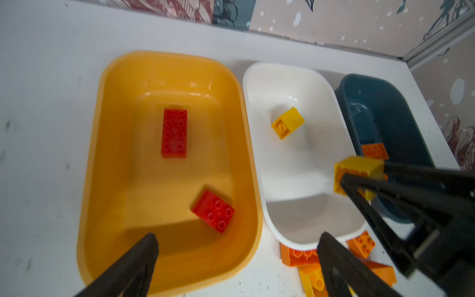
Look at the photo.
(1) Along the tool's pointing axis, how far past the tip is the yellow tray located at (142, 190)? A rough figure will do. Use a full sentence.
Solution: Along where the gripper points, the separation between its tips and the yellow tray is 103 millimetres.
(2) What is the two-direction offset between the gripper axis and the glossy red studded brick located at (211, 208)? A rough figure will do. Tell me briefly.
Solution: Shift 31 millimetres left and 74 millimetres down.
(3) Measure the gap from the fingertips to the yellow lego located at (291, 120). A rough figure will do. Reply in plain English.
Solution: Distance from the fingertips to the yellow lego located at (291, 120): 219 millimetres.
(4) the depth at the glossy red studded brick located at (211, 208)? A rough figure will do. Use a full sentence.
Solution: The glossy red studded brick located at (211, 208) lies at roughly 211 millimetres from the camera.
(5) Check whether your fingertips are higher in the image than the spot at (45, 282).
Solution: Yes.
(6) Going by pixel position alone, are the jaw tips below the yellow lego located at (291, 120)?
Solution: Yes.
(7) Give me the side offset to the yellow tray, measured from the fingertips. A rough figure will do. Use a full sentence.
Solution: The lateral move that lines the hand up with the yellow tray is 119 millimetres left.
